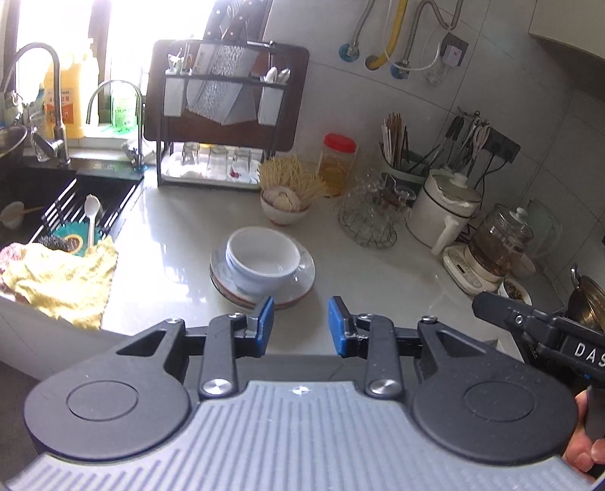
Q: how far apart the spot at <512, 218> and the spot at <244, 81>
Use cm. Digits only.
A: 74.4
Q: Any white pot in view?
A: Yes.
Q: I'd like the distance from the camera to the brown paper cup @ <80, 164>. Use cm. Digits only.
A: Brown paper cup not visible.
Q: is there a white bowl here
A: Yes.
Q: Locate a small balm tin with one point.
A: Not in view.
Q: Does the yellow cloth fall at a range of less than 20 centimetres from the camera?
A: No.
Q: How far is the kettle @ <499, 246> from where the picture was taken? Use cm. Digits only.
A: 60.8
